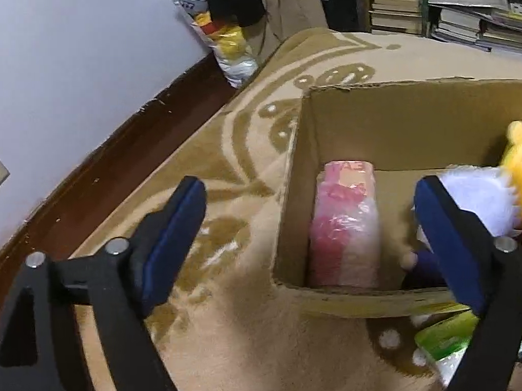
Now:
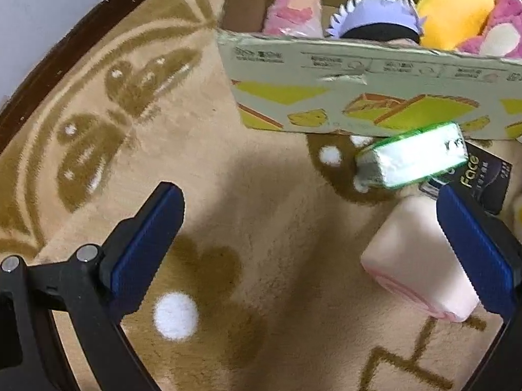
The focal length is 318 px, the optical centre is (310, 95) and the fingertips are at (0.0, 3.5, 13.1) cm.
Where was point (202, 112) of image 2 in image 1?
[256, 298]
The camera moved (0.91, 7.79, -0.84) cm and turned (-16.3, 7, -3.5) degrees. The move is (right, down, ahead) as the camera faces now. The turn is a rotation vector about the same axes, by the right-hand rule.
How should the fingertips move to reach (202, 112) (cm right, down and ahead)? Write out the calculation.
Same point in image 1: (256, 298)
Lens distortion: too large to triangulate
Estimated depth ≈ 24.4 cm
Right of the camera ≈ -8.7 cm
Down from the camera ≈ 1.3 cm
From the fingertips = (right, down, depth) - fingertips = (-8.7, 1.3, 24.4) - (0.0, 3.5, 13.1) = (-8.7, -2.2, 11.3) cm
Would closing now pinch that exact spot? no
